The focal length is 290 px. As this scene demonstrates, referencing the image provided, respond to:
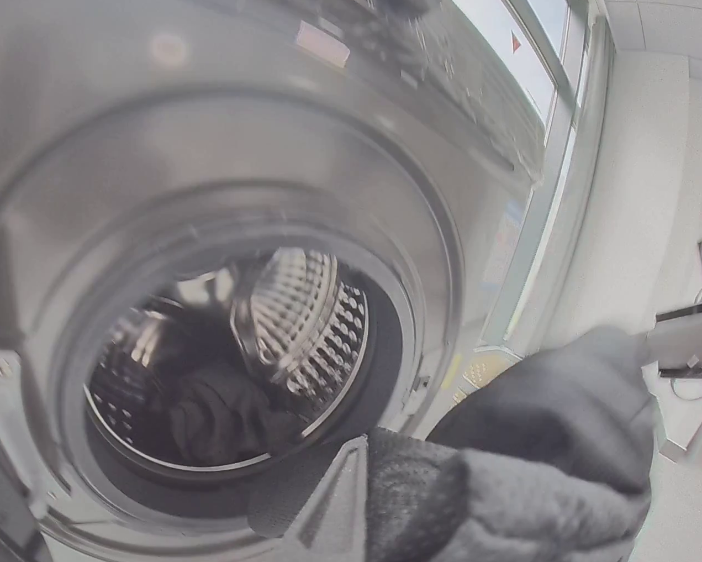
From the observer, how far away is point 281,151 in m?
0.154

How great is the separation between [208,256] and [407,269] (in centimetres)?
16.6

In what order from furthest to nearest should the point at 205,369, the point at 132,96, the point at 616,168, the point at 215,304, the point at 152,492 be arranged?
the point at 616,168 > the point at 215,304 > the point at 205,369 > the point at 152,492 > the point at 132,96

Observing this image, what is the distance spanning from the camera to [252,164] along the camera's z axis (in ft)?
0.488

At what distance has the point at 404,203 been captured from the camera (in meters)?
0.220

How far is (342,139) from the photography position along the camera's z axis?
0.560 feet

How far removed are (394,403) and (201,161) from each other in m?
0.305

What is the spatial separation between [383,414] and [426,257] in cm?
18.8

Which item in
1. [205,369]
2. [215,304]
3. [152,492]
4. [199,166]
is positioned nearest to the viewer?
[199,166]

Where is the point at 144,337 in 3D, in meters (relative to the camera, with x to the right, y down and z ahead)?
(-0.328, 0.087, 0.395)

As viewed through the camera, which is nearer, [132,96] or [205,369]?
[132,96]

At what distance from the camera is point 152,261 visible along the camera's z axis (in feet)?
0.435

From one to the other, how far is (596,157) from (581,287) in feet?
3.349

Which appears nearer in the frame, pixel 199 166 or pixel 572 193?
pixel 199 166

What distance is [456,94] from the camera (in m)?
0.193

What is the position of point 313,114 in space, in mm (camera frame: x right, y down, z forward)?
(-22, -97, 153)

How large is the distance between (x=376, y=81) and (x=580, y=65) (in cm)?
260.7

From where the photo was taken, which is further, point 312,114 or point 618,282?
point 618,282

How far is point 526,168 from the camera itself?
0.293 metres

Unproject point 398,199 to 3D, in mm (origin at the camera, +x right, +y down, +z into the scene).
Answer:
(36, -64, 216)

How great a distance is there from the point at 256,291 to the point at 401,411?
311 millimetres

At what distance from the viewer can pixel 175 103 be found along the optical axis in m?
0.112

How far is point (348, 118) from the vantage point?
165 mm
